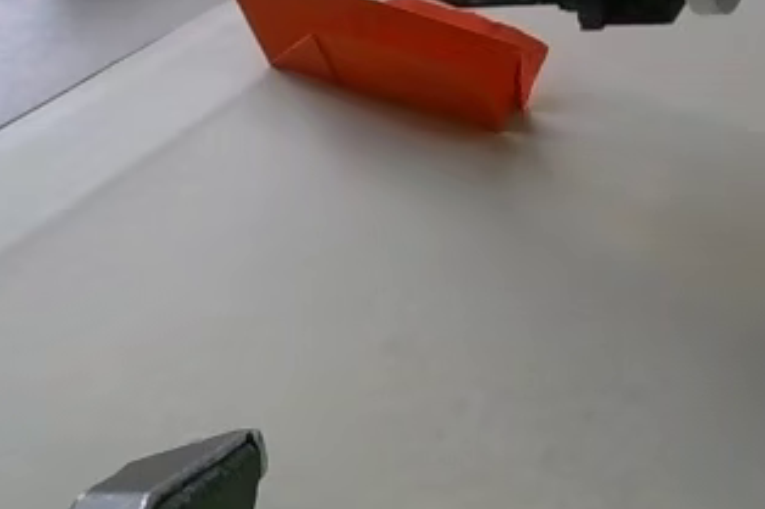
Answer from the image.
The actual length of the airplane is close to 13.1 cm.
